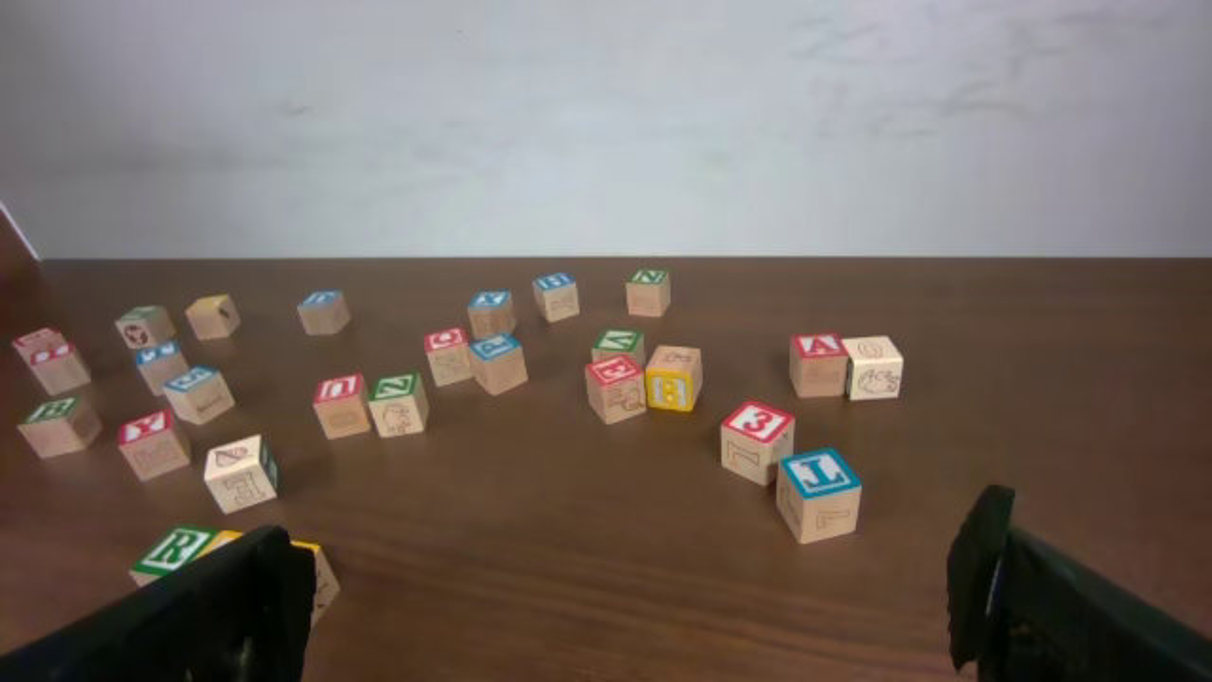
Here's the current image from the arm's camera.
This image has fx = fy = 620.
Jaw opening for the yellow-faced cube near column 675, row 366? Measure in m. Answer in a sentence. The yellow-faced cube near column 675, row 366 is approximately 0.04 meters in width.
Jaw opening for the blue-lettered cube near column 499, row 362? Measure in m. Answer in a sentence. The blue-lettered cube near column 499, row 362 is approximately 0.04 meters in width.
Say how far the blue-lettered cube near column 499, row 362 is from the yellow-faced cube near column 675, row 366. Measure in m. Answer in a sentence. The segment joining the blue-lettered cube near column 499, row 362 and the yellow-faced cube near column 675, row 366 has a length of 0.13 meters.
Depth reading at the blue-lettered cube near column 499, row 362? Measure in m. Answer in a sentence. The blue-lettered cube near column 499, row 362 sits 0.44 meters from the camera.
